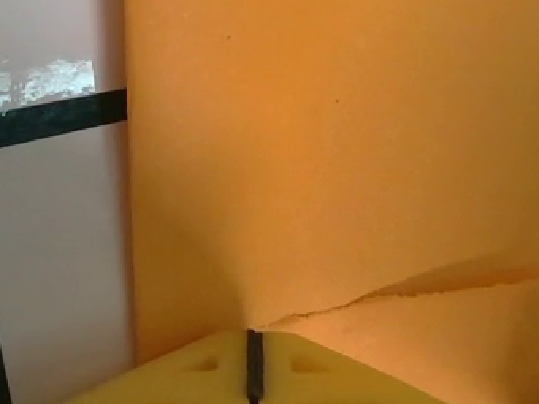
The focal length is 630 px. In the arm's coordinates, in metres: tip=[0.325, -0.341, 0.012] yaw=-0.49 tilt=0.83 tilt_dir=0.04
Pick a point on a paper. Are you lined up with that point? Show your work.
Paper: at (376, 68)
Going straight down, the gripper lands at: (237, 355)
Error right in the picture ≈ 0.025 m
Error up in the picture ≈ 0.045 m
Picture right, in the arm's axes = (cos(yaw), sin(yaw)) = (cos(-0.49), sin(-0.49)) = (0.882, -0.471)
Picture up, in the arm's axes = (-sin(yaw), cos(yaw)) = (0.471, 0.882)
Move = error right × picture right + error up × picture up = 0.025 × (0.882, -0.471) + 0.045 × (0.471, 0.882) = (0.043, 0.028) m
Goal = tip + move = (0.325, -0.341) + (0.043, 0.028) = (0.368, -0.313) m
Length of the move = √(0.043² + 0.028²) = 0.051 m
Lined up (within 0.02 m)? 0.051 ≥ 0.02, so no
